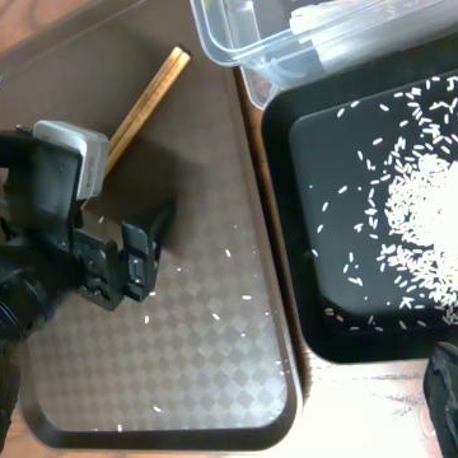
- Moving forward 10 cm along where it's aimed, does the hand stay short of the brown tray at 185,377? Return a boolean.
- True
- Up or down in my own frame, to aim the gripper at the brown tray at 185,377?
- Down
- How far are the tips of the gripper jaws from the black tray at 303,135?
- 25.4 cm
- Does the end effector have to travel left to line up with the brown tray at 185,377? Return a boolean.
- True
